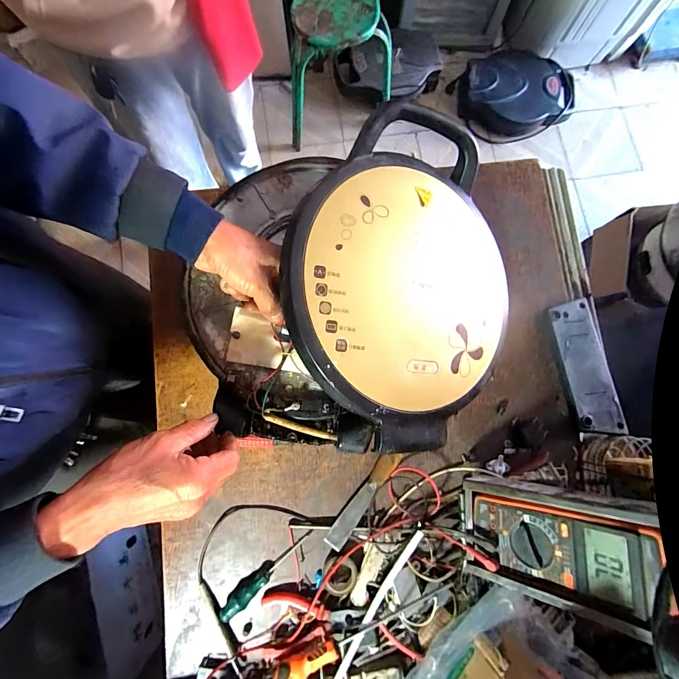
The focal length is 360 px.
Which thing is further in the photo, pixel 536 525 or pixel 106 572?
pixel 106 572

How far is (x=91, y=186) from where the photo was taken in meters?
0.293

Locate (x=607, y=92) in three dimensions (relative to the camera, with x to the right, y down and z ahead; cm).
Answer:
(122.9, -113.2, 164.1)

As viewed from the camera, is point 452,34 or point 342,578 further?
point 452,34

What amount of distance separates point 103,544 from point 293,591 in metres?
0.900

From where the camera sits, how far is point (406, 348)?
1.304ft

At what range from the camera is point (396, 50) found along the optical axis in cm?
141.5

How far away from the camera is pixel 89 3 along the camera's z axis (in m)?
0.461

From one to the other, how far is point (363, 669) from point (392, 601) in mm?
78

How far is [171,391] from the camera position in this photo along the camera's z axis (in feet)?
1.616

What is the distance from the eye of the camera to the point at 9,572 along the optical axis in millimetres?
250

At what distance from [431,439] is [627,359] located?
2.473ft

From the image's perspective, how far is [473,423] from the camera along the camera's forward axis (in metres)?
0.509

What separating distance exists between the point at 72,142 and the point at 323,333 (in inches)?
10.15

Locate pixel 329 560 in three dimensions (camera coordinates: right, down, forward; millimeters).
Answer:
(-13, 280, 453)

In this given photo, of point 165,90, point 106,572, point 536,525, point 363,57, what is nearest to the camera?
point 536,525

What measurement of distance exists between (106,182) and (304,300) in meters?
0.192

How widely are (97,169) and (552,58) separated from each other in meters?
1.915

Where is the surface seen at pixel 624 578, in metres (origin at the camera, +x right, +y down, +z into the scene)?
(0.266, 0.223, 0.334)

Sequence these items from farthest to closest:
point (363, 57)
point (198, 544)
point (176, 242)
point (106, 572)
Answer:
1. point (363, 57)
2. point (106, 572)
3. point (198, 544)
4. point (176, 242)

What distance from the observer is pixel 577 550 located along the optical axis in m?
0.363

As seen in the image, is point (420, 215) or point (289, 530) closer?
point (420, 215)

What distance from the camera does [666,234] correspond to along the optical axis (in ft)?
3.297
